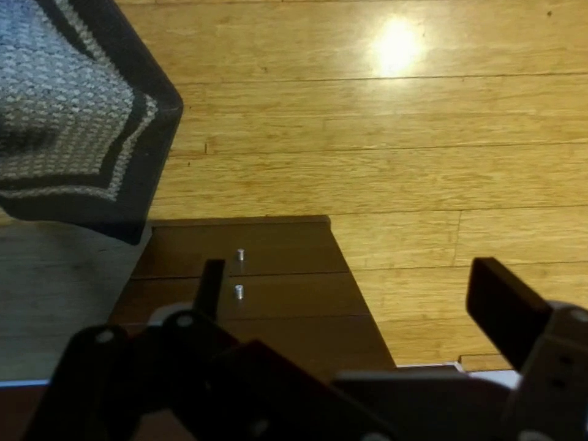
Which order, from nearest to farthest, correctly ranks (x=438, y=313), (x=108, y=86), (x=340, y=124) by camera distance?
(x=108, y=86), (x=340, y=124), (x=438, y=313)

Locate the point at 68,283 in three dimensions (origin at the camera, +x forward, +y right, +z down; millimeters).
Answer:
(973, -504, 141)

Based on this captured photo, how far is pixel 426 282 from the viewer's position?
105.1 centimetres

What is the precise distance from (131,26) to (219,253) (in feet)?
1.475

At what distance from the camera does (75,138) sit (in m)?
0.786

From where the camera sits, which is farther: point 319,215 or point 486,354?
point 486,354

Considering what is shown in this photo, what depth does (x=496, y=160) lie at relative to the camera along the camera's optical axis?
38.02 inches

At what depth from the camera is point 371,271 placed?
1.029 m

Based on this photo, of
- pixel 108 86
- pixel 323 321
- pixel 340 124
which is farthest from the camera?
pixel 340 124

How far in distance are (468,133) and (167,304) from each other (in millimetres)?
689

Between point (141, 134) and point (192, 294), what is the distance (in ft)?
1.275

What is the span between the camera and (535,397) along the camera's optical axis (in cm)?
8.3

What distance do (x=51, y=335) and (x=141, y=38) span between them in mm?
698

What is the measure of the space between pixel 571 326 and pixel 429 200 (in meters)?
0.897

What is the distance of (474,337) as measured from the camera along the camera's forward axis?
1.117 m

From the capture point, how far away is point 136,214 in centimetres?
92.7

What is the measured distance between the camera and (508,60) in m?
0.902

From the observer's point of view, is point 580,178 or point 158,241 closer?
point 158,241

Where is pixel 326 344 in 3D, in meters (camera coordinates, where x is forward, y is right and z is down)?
(0.531, 0.037, 0.146)

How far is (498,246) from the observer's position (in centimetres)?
103.4

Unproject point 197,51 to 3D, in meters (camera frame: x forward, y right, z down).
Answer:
(0.837, -0.182, -0.319)

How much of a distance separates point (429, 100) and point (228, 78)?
398mm

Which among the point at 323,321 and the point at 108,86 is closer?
the point at 323,321
